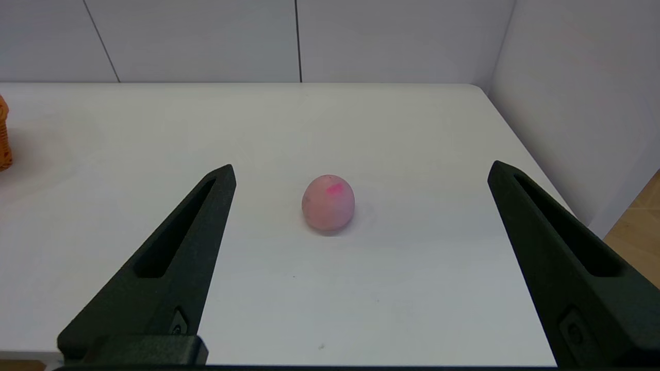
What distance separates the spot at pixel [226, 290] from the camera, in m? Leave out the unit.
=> 0.308
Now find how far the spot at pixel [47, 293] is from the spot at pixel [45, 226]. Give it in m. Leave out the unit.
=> 0.106
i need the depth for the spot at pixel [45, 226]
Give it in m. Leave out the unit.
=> 0.376
